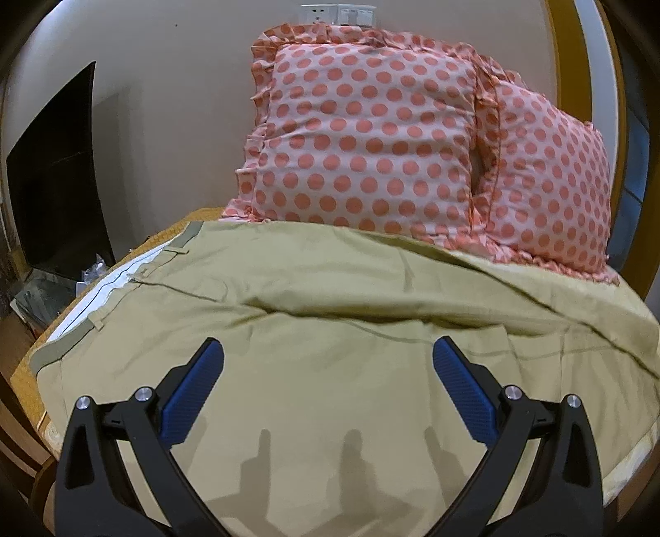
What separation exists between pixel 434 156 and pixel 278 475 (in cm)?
47.6

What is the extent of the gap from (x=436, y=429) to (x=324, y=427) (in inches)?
3.16

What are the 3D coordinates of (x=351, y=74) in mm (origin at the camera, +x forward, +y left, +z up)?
(358, -40, 357)

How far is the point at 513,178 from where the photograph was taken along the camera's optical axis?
0.382 m

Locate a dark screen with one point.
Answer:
(58, 190)

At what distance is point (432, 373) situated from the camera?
186 mm

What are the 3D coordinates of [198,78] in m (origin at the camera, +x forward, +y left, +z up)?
(0.436, 0.329, 0.484)

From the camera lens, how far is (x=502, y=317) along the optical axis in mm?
230

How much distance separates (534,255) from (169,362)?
23.68 inches

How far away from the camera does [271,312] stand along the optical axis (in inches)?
9.62

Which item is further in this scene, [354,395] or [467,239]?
[467,239]

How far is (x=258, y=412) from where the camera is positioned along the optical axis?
15.6 cm

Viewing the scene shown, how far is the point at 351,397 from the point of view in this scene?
0.172m

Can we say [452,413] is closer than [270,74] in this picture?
Yes

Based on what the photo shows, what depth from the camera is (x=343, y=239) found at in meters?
0.383

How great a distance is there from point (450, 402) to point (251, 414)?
149 mm

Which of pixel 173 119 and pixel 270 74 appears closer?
pixel 270 74

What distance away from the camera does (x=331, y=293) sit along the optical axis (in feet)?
0.808
